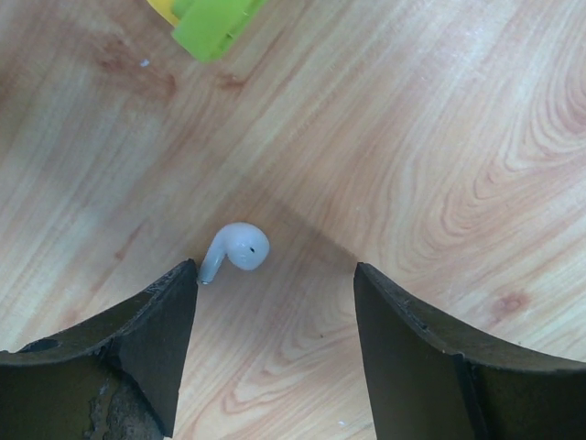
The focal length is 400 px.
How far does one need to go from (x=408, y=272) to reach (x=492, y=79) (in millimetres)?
74

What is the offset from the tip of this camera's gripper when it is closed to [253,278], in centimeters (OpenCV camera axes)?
(-0.9, 0.4, 0.5)

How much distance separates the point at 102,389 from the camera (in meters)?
0.07

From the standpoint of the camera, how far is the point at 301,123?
0.13m

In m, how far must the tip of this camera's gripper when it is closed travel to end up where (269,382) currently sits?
0.06

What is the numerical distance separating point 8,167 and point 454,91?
15.1cm

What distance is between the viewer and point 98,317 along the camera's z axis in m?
0.09

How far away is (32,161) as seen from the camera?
0.427ft

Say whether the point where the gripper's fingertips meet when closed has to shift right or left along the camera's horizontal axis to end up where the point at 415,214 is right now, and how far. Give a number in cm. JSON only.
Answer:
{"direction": "right", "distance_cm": 5.1}

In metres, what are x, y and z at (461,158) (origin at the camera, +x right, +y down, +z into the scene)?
(0.058, -0.021, 0.139)

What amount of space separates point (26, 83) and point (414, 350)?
0.441 feet

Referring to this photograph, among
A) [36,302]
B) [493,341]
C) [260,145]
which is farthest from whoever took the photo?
[36,302]

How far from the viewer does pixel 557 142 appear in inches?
5.44

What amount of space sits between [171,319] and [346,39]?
9.7cm

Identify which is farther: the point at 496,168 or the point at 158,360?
the point at 496,168

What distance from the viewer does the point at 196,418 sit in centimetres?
18.6

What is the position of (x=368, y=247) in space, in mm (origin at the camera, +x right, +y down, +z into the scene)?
(29, 10, 151)

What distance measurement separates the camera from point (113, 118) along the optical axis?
12.6cm

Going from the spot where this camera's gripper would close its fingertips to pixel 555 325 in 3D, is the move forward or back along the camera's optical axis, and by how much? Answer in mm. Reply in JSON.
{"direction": "forward", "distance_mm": 24}

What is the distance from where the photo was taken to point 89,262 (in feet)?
0.48

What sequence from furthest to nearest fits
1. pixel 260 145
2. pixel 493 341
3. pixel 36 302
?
pixel 36 302 > pixel 260 145 > pixel 493 341

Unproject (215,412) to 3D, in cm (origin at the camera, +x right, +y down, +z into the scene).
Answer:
(-3.7, 9.1, 18.5)

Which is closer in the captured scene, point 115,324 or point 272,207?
point 115,324

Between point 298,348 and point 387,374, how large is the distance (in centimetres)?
7.2

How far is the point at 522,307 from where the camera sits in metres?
0.17

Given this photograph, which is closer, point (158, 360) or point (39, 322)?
point (158, 360)

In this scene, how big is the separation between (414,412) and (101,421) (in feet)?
0.20
